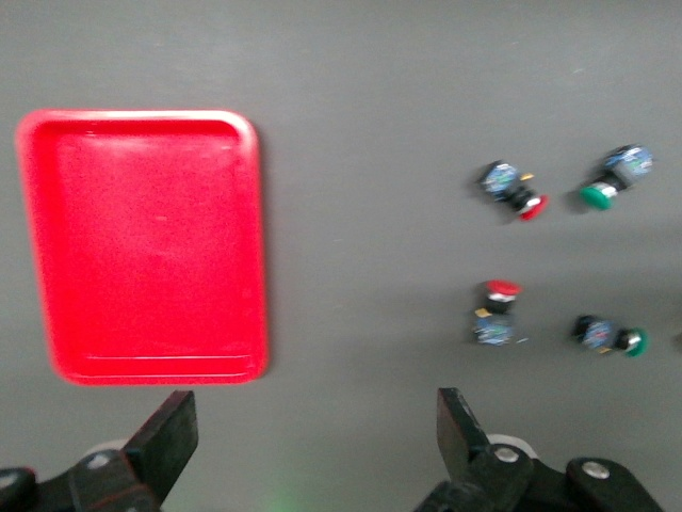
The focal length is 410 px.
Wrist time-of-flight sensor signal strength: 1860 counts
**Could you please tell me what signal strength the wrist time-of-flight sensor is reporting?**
The wrist time-of-flight sensor is reporting a signal strength of 1860 counts.

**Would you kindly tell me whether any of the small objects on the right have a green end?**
Yes, some of them have a green end.

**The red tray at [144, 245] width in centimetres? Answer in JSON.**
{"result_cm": 27.3}

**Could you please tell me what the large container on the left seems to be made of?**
Shiny plastic

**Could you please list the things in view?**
A red tray, four small push-button-like parts, black gripper parts, and a grey surface

